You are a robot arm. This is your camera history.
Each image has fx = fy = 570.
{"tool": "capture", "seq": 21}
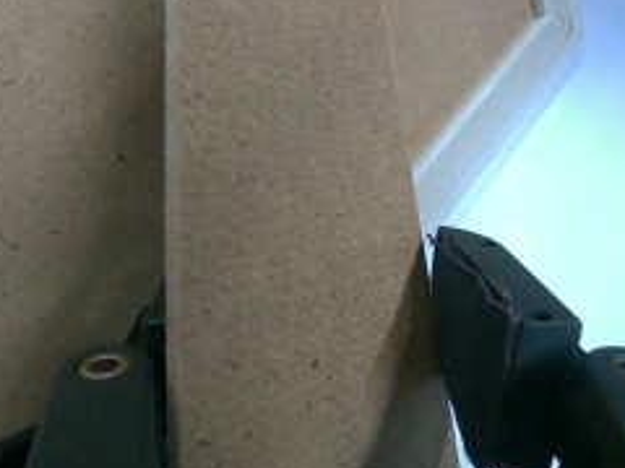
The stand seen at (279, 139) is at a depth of 9 centimeters.
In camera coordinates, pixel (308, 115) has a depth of 9 centimeters.
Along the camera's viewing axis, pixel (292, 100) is 9 centimeters out.
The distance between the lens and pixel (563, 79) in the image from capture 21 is 23 centimeters.
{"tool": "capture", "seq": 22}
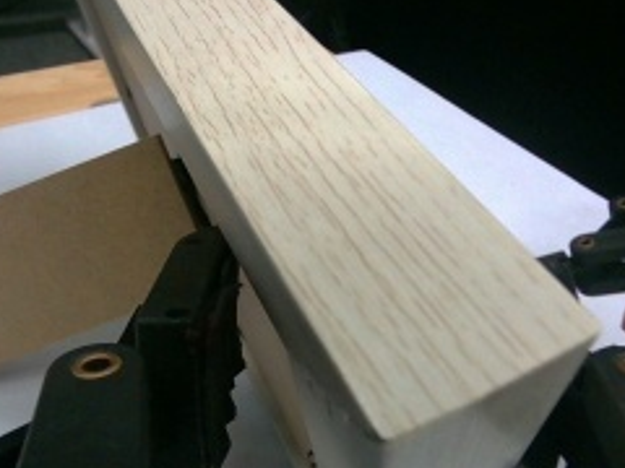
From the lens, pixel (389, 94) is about 51 centimeters away.
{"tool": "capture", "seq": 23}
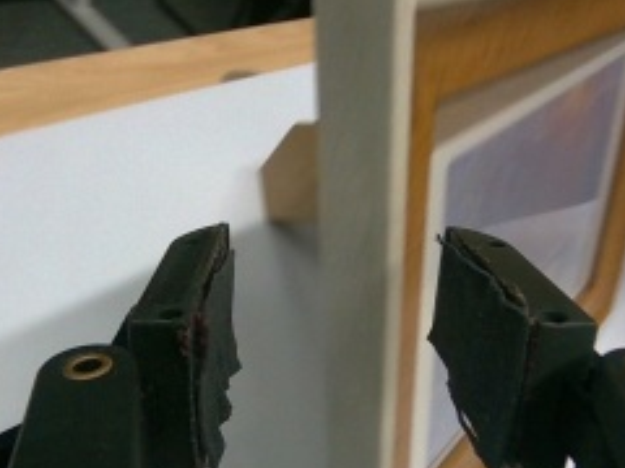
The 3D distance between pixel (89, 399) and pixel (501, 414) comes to 6 centimeters.
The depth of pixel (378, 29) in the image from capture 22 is 144 centimeters.
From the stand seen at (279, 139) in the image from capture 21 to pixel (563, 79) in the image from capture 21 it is 18 centimeters.
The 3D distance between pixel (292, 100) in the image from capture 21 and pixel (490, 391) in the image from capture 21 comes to 5 centimeters.
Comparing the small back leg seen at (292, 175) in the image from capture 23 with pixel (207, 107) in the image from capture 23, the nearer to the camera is the small back leg seen at (292, 175) in the image from capture 23.
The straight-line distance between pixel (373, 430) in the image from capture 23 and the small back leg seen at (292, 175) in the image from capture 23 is 21 centimeters.
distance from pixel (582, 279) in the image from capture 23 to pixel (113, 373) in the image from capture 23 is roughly 28 centimeters
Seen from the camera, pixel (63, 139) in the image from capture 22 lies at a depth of 36 centimeters.
